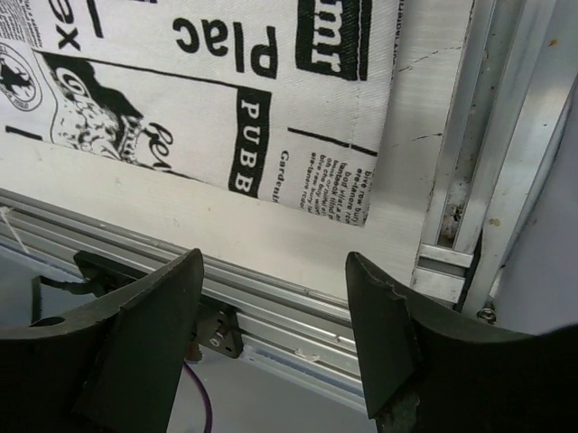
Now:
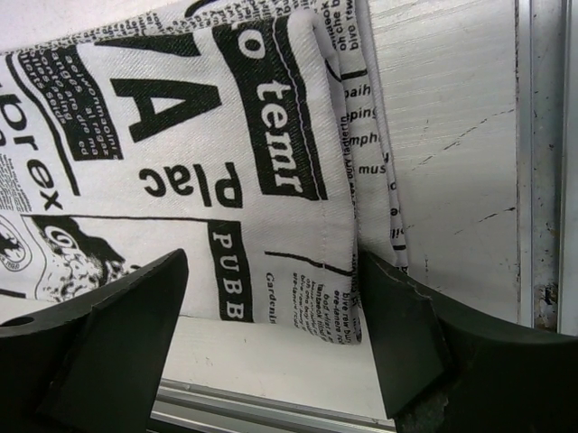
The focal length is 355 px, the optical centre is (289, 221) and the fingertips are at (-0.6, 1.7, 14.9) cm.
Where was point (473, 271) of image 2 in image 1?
[399, 181]
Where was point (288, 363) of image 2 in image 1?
[243, 234]
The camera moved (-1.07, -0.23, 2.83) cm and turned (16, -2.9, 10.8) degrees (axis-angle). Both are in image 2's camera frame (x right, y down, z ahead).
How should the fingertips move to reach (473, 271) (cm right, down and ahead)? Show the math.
Match in image 1: (399, 181)
Lens distortion: small
Without the rotation = (399, 181) rotated by (-16, 2.9, -10.8) degrees = (419, 258)
Shift in x = 419 - 473 = -54 px
Pixels from centre = 419 - 289 = 130 px
Depth = (focal length · move right - pixels from centre · move ahead) / shift = (355 · (-1.07) - 130 · 2.83) / (-54) = (-379.85 - 367.9) / (-54) = -747.75 / (-54) = 13.8 cm
Right of the camera = (x - centre x) · depth / focal length = (473 - 289) · 13.8 / 355 = 7.2 cm
Down from the camera = (y - centre y) · depth / focal length = (271 - 221) · 13.8 / 355 = 1.9 cm
Offset = (right, down, depth) - fingertips = (7.2, 1.9, 13.8) - (-0.6, 1.7, 14.9) = (7.8, 0.2, -1.1) cm
Is that point where the fingertips would close? no
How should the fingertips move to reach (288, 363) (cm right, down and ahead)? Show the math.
Match in image 1: (243, 234)
Lens distortion: small, but the parallax is too slight for a reliable depth
Estimated depth ≈ 20.1 cm
Right of the camera = (x - centre x) · depth / focal length = (288 - 289) · 20.1 / 355 = -0.1 cm
Down from the camera = (y - centre y) · depth / focal length = (363 - 221) · 20.1 / 355 = 8.0 cm
Offset = (right, down, depth) - fingertips = (-0.1, 8.0, 20.1) - (-0.6, 1.7, 14.9) = (0.5, 6.3, 5.2) cm
Is that point where the fingertips would close? no
